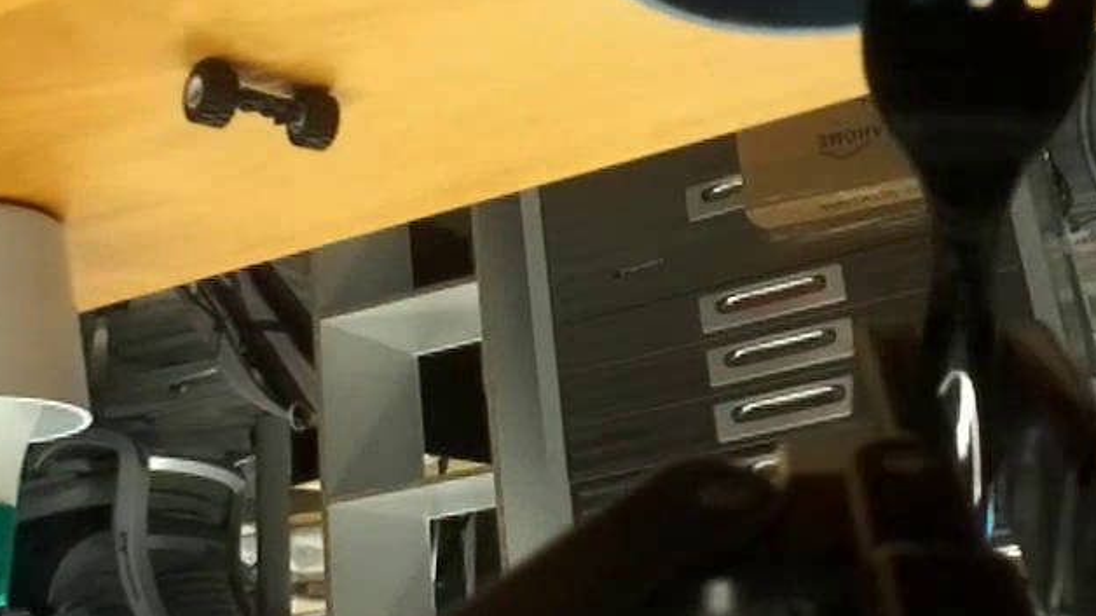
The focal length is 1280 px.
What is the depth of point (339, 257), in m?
2.052
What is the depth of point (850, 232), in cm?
161.3
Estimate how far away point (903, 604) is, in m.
0.097
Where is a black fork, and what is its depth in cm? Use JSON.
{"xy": [972, 63], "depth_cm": 15.6}
